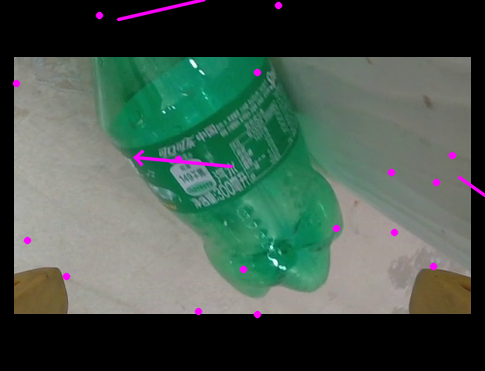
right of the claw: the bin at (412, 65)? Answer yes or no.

yes

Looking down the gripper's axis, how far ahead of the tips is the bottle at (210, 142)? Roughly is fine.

About 3 cm, forward only.

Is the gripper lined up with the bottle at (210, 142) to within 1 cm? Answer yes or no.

no

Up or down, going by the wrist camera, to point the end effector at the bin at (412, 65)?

Direction: up.

